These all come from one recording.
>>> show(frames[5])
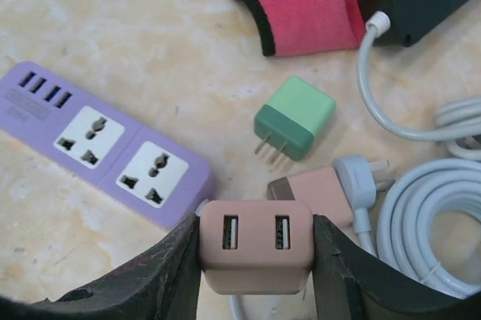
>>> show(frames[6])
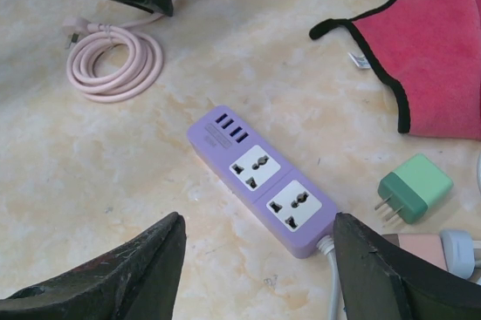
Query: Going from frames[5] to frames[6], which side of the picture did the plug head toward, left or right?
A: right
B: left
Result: A
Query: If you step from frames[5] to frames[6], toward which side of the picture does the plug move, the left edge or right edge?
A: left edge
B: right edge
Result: B
